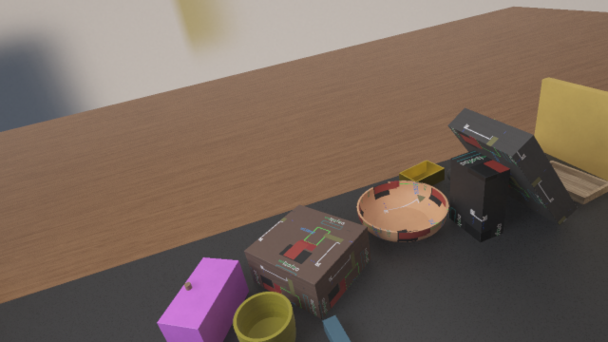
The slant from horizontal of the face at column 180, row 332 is 90 degrees.
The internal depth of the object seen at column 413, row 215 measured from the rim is 46 mm.
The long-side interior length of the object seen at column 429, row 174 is 82 mm.
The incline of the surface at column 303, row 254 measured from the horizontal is 0 degrees.
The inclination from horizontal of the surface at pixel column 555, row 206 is 90 degrees.
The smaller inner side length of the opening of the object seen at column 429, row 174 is 51 mm.
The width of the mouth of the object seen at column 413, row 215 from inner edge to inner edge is 169 mm.
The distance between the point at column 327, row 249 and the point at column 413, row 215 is 250 mm.
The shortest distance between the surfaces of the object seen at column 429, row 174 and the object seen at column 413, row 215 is 26 mm.
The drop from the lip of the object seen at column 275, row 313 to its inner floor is 50 mm.
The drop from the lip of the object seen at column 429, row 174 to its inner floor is 30 mm.
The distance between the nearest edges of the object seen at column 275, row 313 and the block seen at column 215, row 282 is 30 mm.
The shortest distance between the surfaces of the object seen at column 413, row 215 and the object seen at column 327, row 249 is 33 mm.
